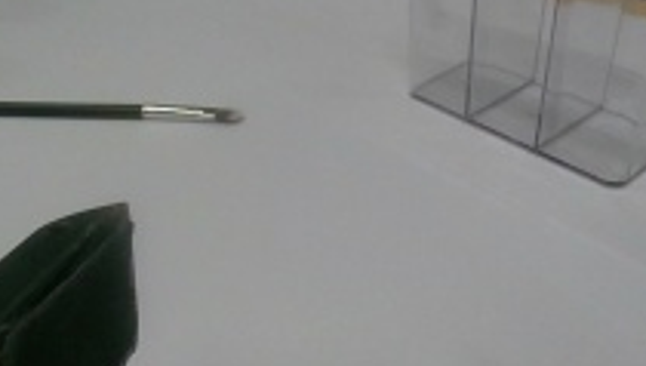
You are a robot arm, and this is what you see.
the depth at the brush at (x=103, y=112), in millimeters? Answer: 365 mm
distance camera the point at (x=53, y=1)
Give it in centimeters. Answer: 51.7 cm
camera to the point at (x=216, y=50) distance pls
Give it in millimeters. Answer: 427 mm
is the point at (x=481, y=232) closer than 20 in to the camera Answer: yes
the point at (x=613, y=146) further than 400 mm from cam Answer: no
